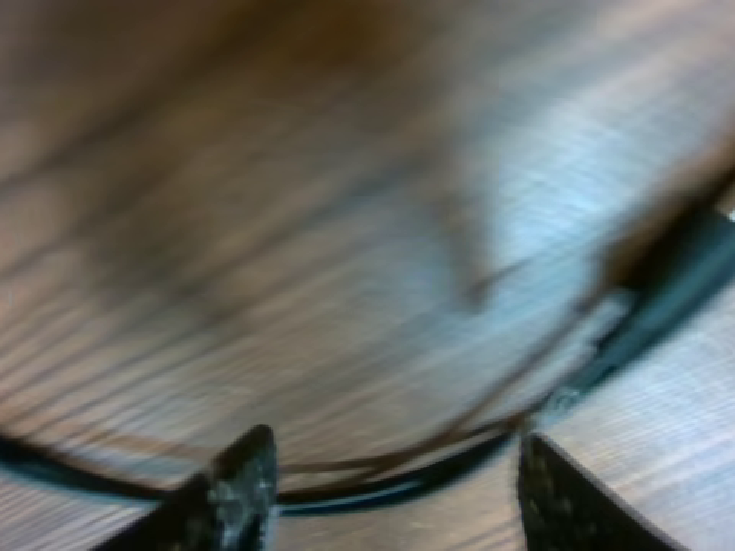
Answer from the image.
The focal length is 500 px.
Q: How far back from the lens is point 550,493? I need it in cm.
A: Roughly 6.9 cm
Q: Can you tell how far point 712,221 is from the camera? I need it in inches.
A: Roughly 3.5 in
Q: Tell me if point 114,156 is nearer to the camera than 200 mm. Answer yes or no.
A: Yes
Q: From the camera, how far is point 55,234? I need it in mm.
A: Roughly 91 mm
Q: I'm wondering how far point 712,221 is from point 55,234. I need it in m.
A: Roughly 0.119 m
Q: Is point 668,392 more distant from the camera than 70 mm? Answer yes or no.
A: Yes
